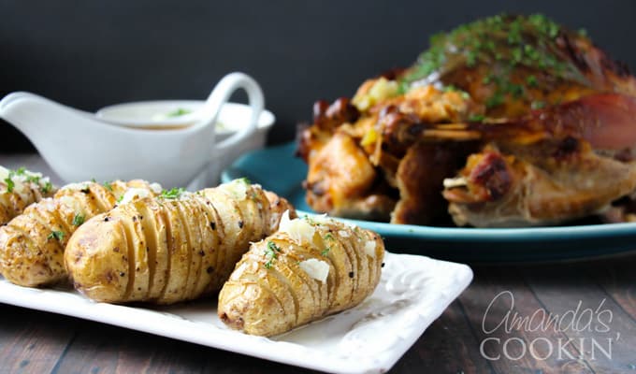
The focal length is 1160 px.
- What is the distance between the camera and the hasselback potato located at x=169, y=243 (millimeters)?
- 480 mm
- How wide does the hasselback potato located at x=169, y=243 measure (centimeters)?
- 4 cm
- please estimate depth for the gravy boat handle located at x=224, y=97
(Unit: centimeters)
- 74 cm
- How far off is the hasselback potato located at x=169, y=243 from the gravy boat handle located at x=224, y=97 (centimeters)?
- 27 cm
